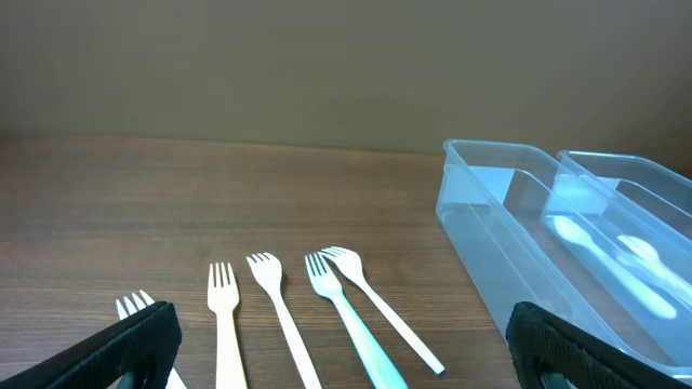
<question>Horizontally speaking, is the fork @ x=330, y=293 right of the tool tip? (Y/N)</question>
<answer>N</answer>
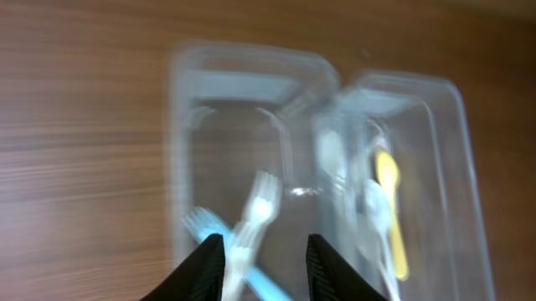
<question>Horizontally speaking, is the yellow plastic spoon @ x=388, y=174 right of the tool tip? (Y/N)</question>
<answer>Y</answer>
